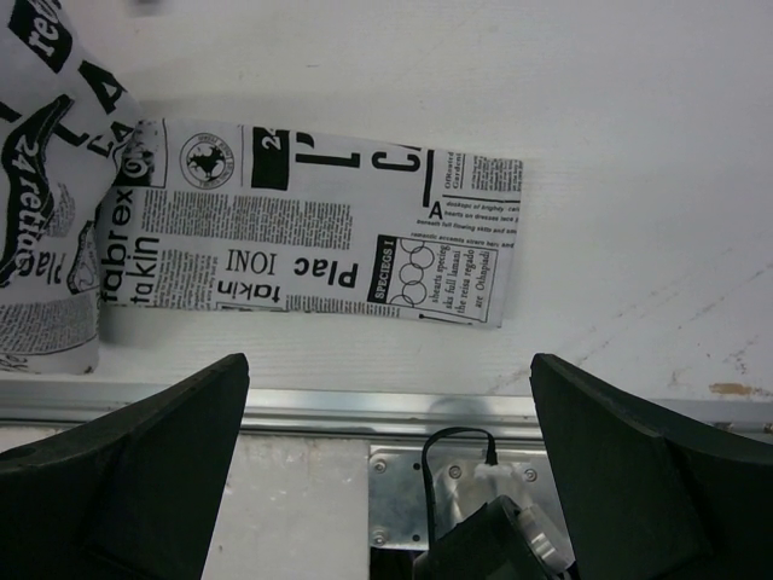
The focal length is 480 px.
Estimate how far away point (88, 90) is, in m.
0.326
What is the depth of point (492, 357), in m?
0.386
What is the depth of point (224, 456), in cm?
12.9
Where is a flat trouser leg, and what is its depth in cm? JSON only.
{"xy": [326, 247], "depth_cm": 38.9}
